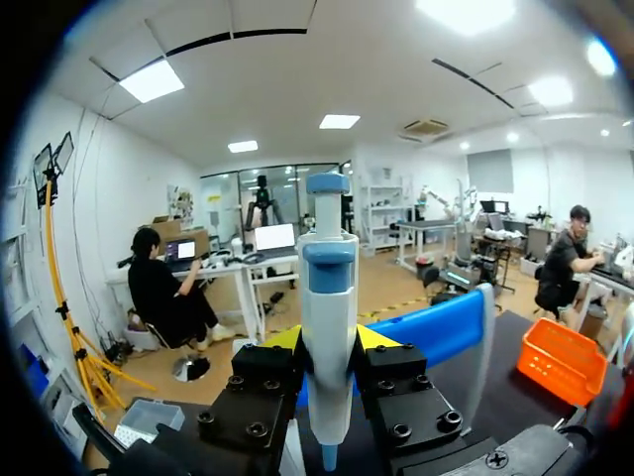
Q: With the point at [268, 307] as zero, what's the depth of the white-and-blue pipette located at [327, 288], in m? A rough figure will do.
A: -2.2 m.
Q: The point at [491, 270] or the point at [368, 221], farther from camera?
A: The point at [368, 221].
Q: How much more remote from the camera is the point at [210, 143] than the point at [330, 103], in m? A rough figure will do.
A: 0.8 m.
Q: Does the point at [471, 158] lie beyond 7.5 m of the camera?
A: No.
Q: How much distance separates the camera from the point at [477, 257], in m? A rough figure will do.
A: 2.3 m.
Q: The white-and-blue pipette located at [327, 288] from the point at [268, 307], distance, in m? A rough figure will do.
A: 2.4 m.
